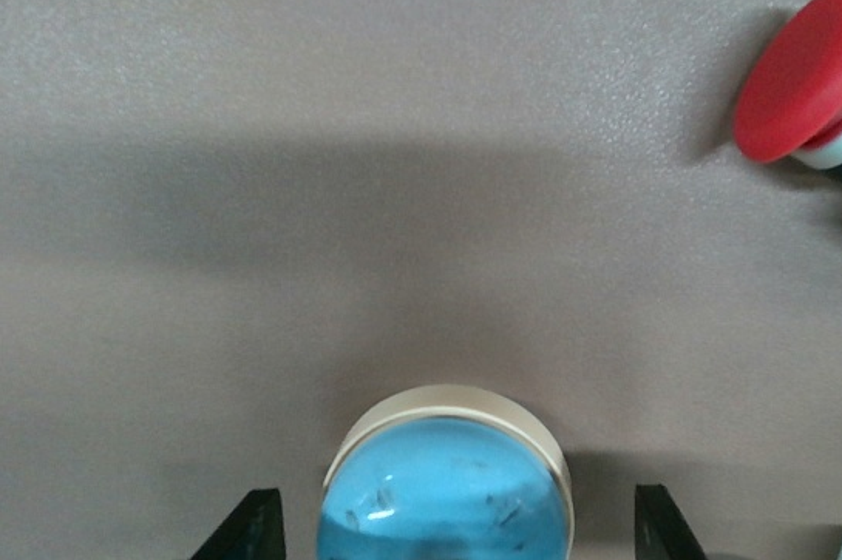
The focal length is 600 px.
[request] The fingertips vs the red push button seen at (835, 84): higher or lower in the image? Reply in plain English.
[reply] In the image, the fingertips appear lower than the red push button seen at (835, 84).
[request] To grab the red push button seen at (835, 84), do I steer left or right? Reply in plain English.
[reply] The lateral correction needed for the red push button seen at (835, 84) is to the right.
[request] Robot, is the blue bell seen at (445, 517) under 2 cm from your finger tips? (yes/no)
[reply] No
